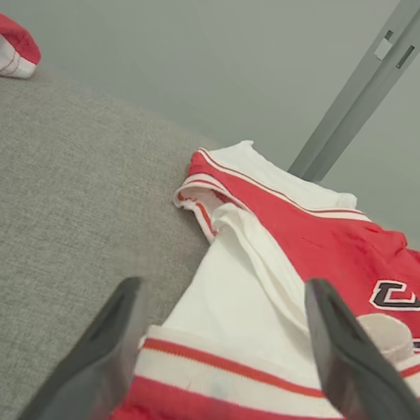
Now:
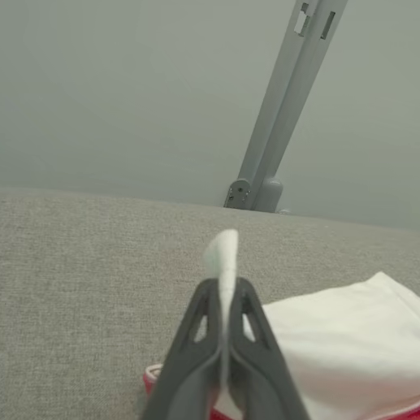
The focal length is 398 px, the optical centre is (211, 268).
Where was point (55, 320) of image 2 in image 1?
[136, 171]
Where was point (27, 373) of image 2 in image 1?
[110, 191]
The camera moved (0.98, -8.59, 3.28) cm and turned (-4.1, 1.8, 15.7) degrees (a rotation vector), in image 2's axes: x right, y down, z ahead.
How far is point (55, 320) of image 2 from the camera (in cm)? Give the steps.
In image 1: (136, 171)
Lens distortion: small
Corrected for the turn = (136, 171) rotated by (4.1, -1.8, -15.7) degrees = (94, 166)
Shift in y = 166 - 320 = -154 px
Pixels from centre = 166 - 268 = -102 px
Depth = (focal length * move down - pixels from centre * move ahead) / shift = (398 * (-8.59) - (-102) * 3.28) / (-154) = (-3418.82 - (-334.56)) / (-154) = -3084.26 / (-154) = 20.0 cm
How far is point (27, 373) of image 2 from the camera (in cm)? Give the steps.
In image 1: (110, 191)
Lens distortion: small
Corrected for the turn = (110, 191) rotated by (4.1, -1.8, -15.7) degrees = (74, 193)
Shift in y = 193 - 373 = -180 px
Pixels from centre = 193 - 268 = -75 px
Depth = (focal length * move down - pixels from centre * move ahead) / shift = (398 * (-8.59) - (-75) * 3.28) / (-180) = (-3418.82 - (-246)) / (-180) = -3172.82 / (-180) = 17.6 cm
